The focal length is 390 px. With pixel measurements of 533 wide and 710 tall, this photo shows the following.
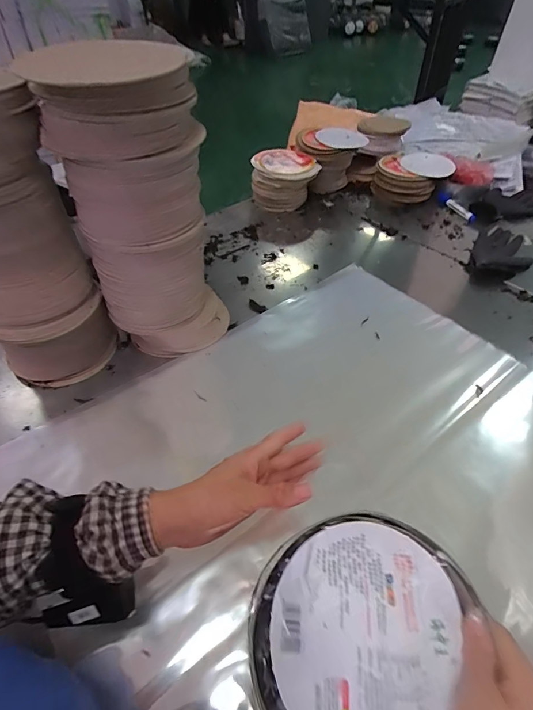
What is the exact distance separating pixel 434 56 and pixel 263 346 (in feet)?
5.298

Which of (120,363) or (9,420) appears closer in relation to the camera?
(9,420)

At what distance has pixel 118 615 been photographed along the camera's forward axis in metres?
0.328

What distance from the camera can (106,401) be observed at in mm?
584

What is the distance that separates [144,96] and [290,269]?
0.498 meters

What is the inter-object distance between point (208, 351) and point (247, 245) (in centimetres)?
33.1

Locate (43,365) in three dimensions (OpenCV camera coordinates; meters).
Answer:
(-0.338, 0.015, 0.583)

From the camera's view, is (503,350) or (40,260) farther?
(503,350)

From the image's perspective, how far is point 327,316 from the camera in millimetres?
702

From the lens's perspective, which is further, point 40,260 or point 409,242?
point 409,242

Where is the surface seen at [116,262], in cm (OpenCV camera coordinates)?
(-19.4, -11.9, 49.8)

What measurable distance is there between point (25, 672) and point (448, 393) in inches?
22.77

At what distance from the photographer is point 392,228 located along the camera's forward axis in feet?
3.035

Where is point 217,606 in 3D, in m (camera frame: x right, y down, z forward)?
(-0.051, 0.261, 0.401)

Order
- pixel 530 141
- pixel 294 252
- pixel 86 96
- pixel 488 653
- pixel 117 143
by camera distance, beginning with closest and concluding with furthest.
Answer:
pixel 488 653 → pixel 86 96 → pixel 117 143 → pixel 294 252 → pixel 530 141

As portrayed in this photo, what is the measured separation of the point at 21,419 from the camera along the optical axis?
1.822ft

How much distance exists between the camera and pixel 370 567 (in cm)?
33.1

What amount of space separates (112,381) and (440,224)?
2.722 ft

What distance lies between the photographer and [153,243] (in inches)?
18.80

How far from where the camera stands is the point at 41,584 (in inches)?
12.04

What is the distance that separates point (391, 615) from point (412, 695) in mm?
51

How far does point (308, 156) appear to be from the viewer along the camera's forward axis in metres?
0.970

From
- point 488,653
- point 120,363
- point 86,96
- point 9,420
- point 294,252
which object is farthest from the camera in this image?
point 294,252
